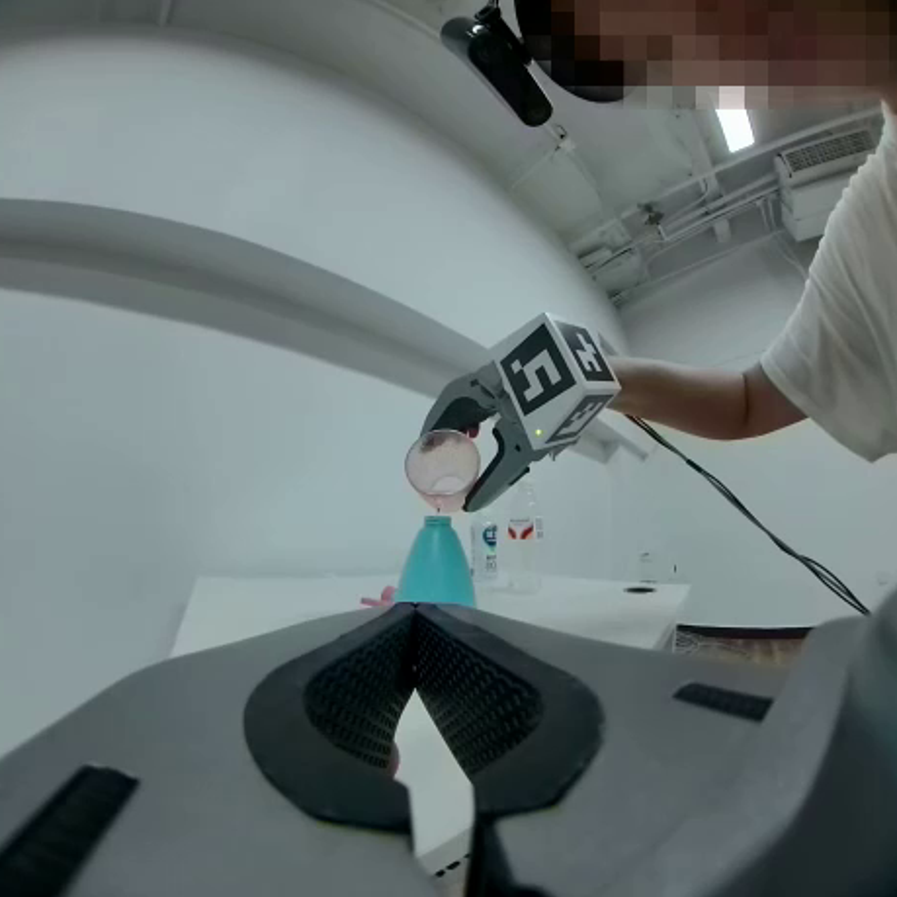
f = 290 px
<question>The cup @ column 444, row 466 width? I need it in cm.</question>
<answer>8.2 centimetres.</answer>
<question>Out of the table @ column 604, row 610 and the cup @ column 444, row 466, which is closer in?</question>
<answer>The cup.</answer>
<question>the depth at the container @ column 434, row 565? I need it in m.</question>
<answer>0.239 metres.</answer>
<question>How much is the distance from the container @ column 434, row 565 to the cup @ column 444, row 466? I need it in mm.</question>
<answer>108 millimetres.</answer>
